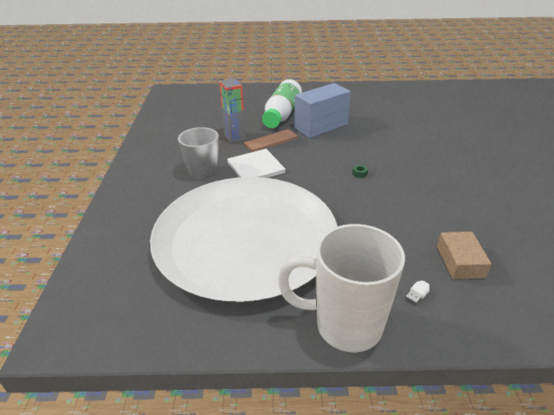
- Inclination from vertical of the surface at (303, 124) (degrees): 0
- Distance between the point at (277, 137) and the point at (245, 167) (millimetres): 103
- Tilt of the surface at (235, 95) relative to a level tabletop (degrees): 90
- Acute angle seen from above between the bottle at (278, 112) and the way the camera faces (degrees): 17
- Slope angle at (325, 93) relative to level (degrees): 1
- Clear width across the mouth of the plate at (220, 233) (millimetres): 215
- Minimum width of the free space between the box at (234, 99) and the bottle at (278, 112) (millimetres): 39
